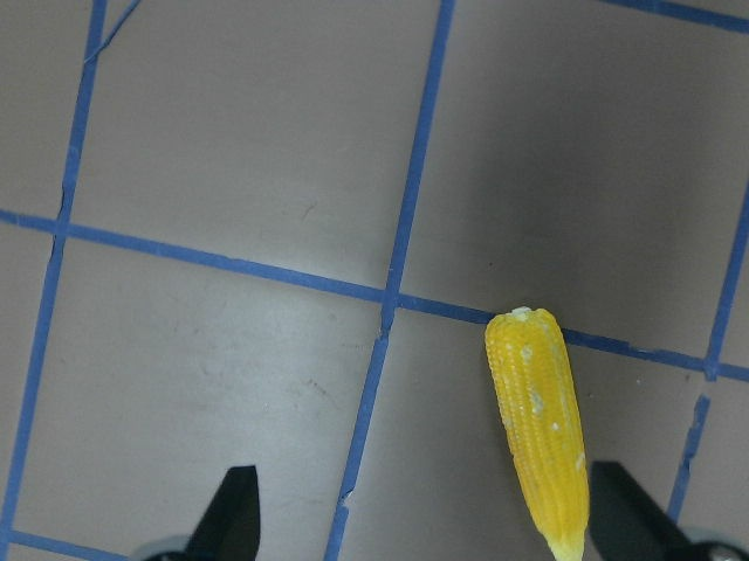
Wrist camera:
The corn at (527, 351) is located twenty centimetres from the end effector's fingertips.
